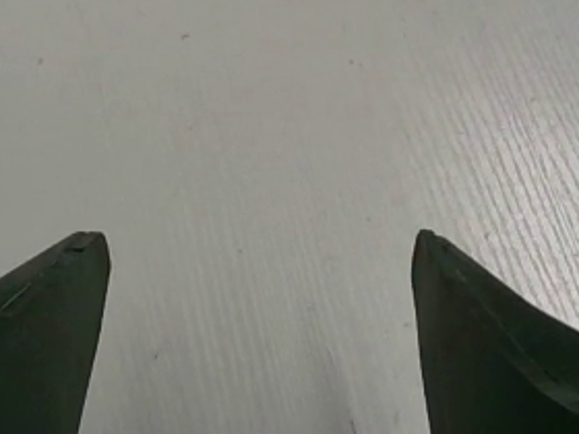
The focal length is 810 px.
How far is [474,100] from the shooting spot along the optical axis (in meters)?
0.310

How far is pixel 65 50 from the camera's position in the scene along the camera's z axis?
13.71 inches

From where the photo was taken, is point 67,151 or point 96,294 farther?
point 67,151

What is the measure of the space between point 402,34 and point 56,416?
9.33 inches

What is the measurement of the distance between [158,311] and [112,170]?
61 millimetres

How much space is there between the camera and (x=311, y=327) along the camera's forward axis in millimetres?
301

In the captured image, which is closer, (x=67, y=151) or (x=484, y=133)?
(x=484, y=133)

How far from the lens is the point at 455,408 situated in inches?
4.58

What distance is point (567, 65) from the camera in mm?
307

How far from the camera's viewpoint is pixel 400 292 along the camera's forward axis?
0.298 m

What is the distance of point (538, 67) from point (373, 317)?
0.115 m

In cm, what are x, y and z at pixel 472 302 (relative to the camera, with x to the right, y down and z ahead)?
(2.5, 1.1, 11.0)

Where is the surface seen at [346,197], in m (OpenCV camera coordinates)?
(0.022, -0.008, 0.310)

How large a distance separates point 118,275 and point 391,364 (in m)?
0.110

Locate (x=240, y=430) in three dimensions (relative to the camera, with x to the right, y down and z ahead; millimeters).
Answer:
(-17, 77, 297)

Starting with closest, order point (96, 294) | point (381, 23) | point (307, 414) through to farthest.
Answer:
1. point (96, 294)
2. point (307, 414)
3. point (381, 23)

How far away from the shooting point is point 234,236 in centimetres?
31.4

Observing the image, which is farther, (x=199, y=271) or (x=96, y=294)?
(x=199, y=271)

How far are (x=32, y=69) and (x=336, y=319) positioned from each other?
0.562 ft

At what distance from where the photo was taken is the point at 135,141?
33.1cm

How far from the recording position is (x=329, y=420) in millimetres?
292

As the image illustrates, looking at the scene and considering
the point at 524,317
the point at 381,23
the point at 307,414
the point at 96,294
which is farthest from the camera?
the point at 381,23

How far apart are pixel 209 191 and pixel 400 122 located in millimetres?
79
